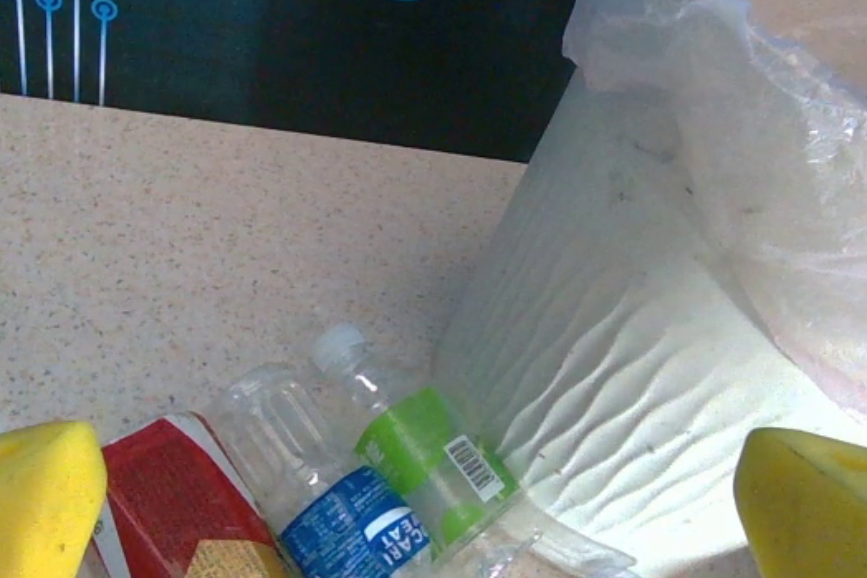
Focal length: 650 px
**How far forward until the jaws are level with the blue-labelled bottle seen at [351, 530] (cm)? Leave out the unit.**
12.6

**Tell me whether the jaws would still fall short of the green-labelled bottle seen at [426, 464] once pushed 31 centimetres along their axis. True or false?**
False.

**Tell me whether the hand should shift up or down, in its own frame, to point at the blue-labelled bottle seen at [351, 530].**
down

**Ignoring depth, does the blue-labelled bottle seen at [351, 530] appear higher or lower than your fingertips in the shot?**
Lower.

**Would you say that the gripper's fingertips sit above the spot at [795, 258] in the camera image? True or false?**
False.

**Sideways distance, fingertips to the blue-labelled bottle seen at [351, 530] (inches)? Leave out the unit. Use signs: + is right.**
-1.2

